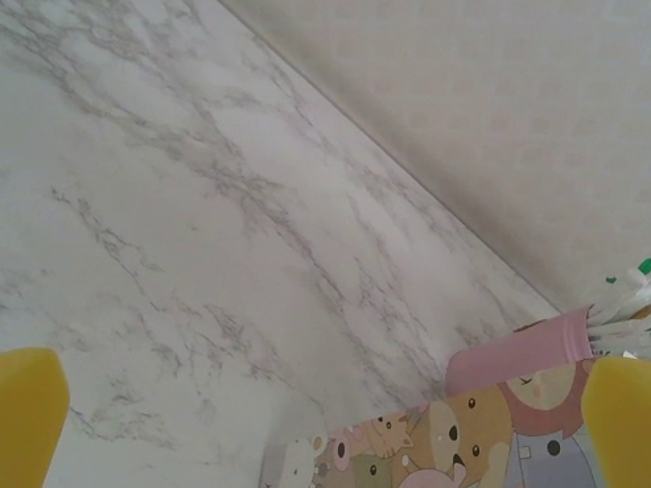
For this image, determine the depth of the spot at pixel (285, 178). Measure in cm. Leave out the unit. 52.2
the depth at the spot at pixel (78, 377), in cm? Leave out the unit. 32.5
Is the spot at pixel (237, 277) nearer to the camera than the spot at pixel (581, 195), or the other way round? spot at pixel (237, 277)
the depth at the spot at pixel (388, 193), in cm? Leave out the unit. 62.3
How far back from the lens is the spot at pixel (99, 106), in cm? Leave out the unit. 41.7
